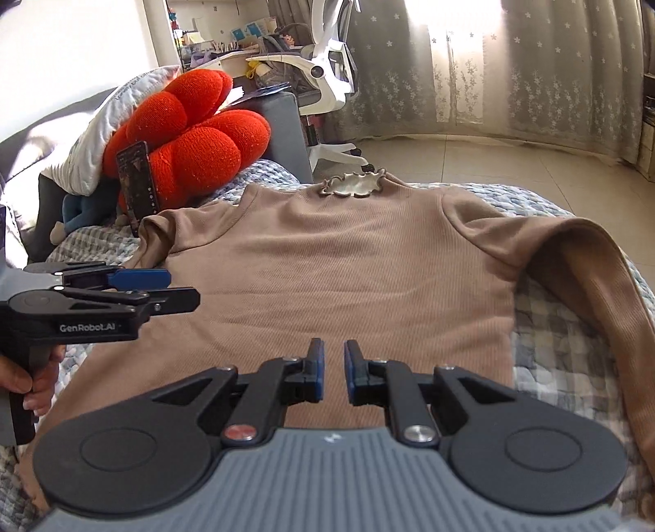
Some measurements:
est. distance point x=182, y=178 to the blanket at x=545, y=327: 547mm
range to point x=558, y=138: 1376mm
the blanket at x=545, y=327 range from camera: 180mm
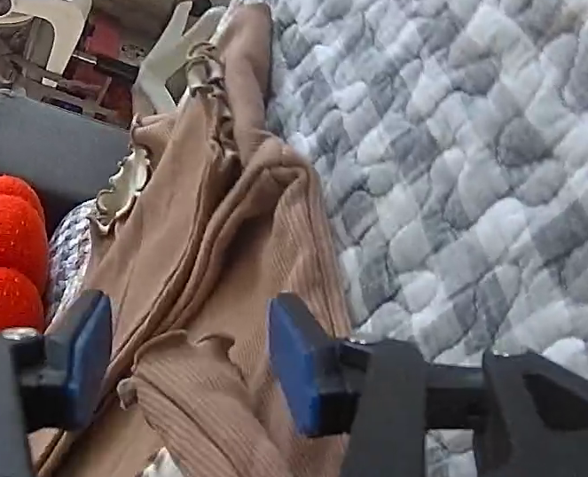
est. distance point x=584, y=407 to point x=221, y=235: 228mm
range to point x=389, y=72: 253mm
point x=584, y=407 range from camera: 76mm
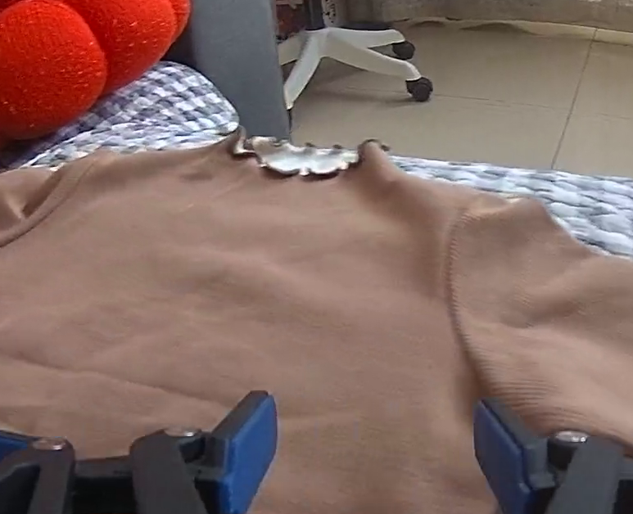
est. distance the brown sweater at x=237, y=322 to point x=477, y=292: 104mm
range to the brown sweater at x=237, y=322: 268mm
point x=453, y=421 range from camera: 199mm
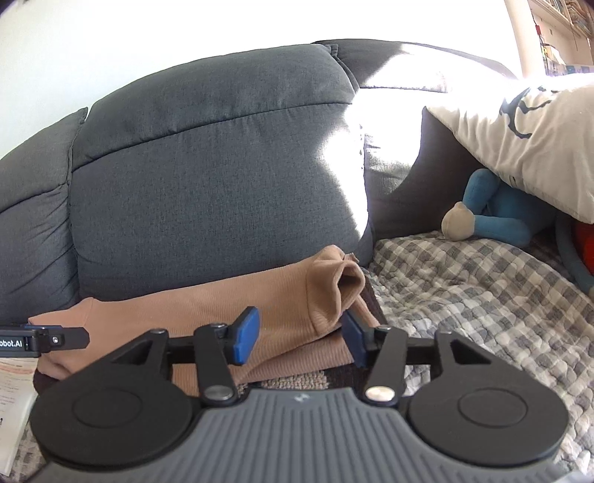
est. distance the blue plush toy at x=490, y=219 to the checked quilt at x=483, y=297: 129mm
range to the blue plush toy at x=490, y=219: 340mm
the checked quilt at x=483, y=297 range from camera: 287mm
